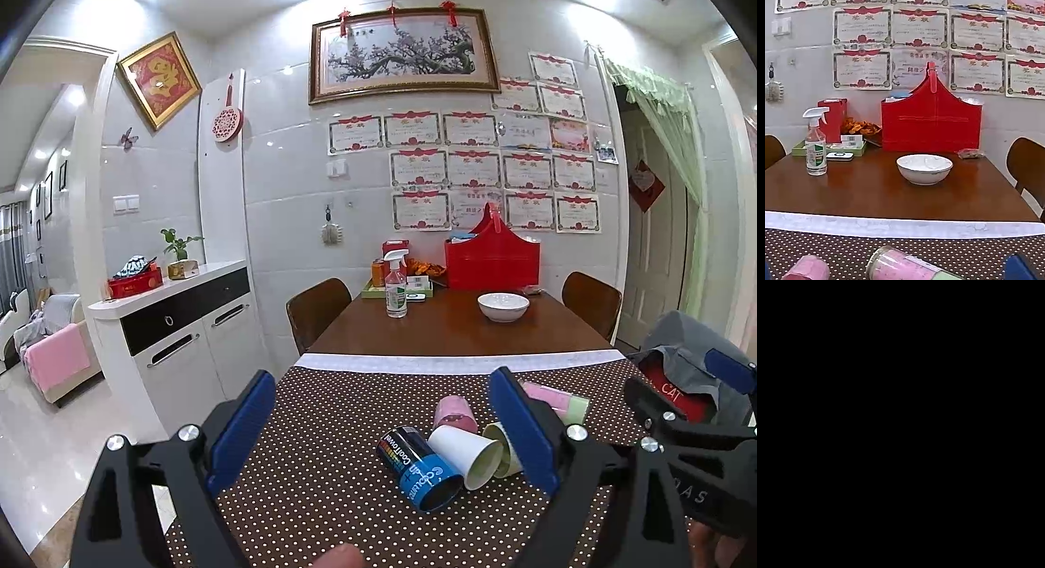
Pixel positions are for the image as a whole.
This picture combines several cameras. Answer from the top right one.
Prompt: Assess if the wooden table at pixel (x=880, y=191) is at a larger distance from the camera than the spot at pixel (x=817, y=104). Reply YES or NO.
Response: NO

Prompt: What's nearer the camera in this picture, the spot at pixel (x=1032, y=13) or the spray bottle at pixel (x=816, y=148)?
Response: The spray bottle at pixel (x=816, y=148)

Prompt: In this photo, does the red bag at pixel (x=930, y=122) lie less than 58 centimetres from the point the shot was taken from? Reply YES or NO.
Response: NO

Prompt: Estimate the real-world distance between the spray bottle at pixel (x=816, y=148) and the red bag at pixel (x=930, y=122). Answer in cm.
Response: About 49.8 centimetres

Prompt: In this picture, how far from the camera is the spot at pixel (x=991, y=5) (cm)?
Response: About 128.3 centimetres

